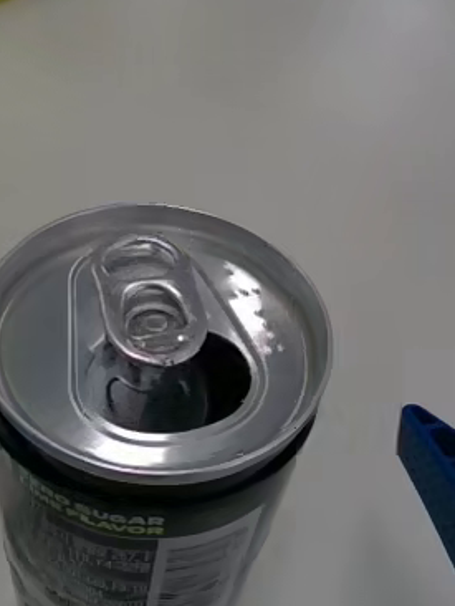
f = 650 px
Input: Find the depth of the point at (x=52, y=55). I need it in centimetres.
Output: 36.5
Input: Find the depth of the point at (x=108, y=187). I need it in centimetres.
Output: 28.6
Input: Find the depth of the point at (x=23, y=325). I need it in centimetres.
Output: 9.4
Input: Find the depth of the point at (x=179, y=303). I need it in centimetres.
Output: 10.0
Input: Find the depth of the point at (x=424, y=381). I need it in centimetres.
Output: 23.5
